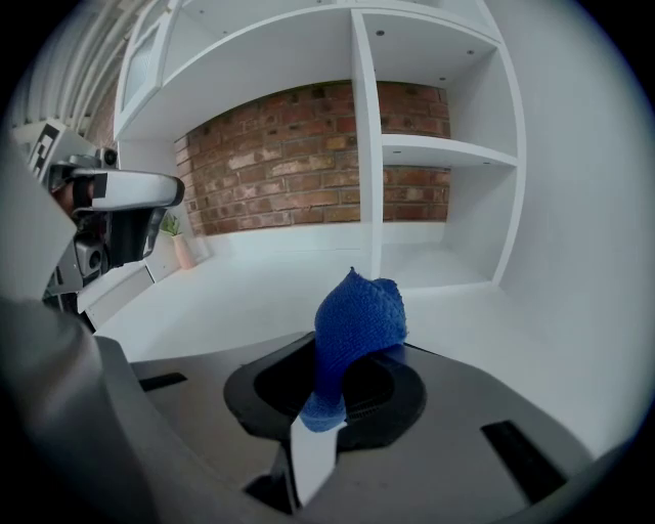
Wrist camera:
The Euclidean distance from the brick wall at (308, 155) to point (233, 208) measures 36 cm.
Out of the blue cloth at (357, 326) and the brick wall at (308, 155), the one further from the camera is the brick wall.
A straight line from the blue cloth at (357, 326) to point (235, 270) would be 46 cm long.
Of point (209, 244) and point (245, 263), the one with the larger depth is point (209, 244).
Point (288, 319) sits 25 cm from the camera.
